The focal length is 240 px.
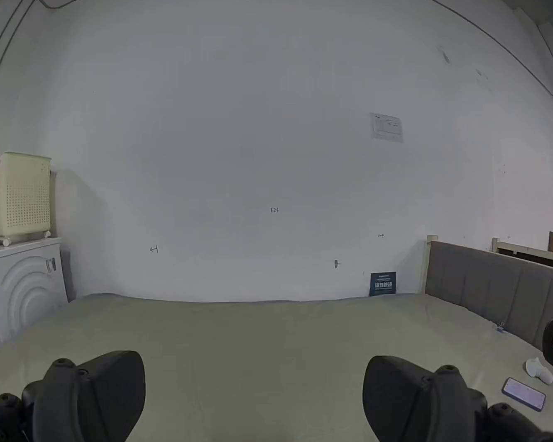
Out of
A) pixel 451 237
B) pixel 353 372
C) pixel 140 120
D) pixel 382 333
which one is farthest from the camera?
pixel 451 237

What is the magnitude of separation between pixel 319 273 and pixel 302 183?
48.3 centimetres

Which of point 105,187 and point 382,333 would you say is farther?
point 105,187

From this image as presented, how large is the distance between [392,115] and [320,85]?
0.463m

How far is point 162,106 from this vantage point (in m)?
1.126

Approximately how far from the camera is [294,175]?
120.3 centimetres

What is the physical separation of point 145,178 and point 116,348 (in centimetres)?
87.7

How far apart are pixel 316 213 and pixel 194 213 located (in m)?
0.625

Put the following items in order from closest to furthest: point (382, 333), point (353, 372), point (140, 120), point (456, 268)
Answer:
point (353, 372)
point (382, 333)
point (456, 268)
point (140, 120)

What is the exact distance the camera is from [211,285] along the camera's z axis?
45.68 inches

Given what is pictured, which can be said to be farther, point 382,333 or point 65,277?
point 65,277

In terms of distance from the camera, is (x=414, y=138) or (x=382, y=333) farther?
(x=414, y=138)

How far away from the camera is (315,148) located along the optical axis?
1212mm

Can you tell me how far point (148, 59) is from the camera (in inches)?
43.42

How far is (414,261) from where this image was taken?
128.0cm

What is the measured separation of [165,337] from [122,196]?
0.828 metres

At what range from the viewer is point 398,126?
4.122 feet

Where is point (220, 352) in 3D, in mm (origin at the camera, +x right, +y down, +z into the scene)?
(-174, 414, 649)

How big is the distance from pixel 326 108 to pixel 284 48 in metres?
0.467

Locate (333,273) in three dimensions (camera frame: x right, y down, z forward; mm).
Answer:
(309, 278, 1229)

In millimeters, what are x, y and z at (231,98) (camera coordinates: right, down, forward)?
(-229, -671, 1166)

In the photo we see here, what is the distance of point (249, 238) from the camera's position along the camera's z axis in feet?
3.879

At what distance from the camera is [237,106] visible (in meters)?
1.170
